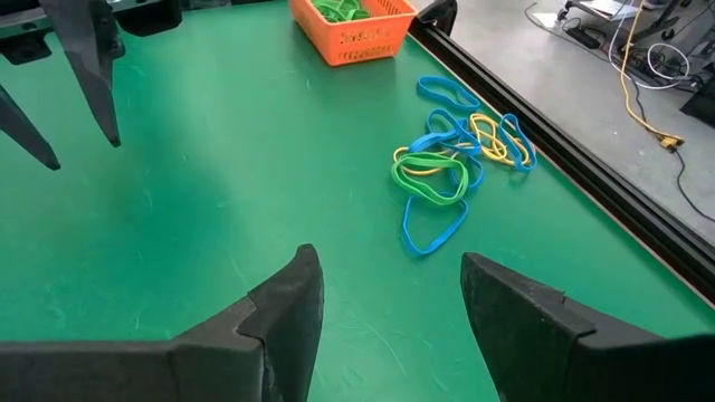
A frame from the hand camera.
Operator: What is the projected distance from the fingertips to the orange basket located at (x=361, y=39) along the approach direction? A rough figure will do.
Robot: 34 cm along the approach axis.
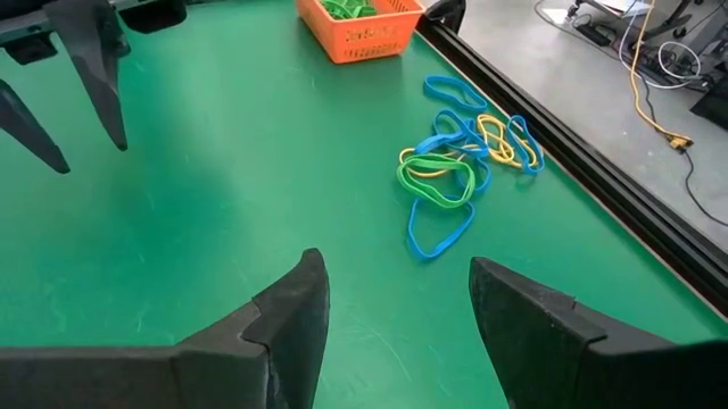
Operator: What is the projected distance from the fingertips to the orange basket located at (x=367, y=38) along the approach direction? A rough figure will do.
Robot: 34 cm along the approach axis.
